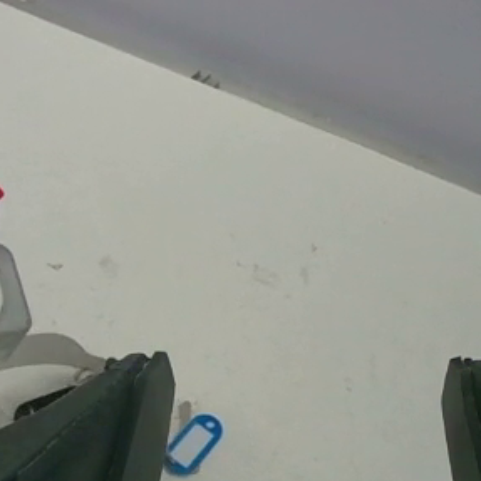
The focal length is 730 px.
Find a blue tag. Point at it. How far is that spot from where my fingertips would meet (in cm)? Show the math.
Where the fingertips would meet: pixel (305, 366), depth ≈ 14.9 cm
Blue tag: pixel (198, 436), depth ≈ 47.9 cm
Ahead = object depth - fingertip depth = 47.9 - 14.9 = 33.0 cm
Right of the fingertips ≈ -7.7 cm
Down from the fingertips ≈ 8.7 cm
Distance = sqrt(ahead^2 + right^2 + down^2) = sqrt(33.0^2 + (-7.7)^2 + 8.7^2) = 35.0 cm
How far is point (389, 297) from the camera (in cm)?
60.0
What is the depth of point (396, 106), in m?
0.74
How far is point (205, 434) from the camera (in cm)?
48.1
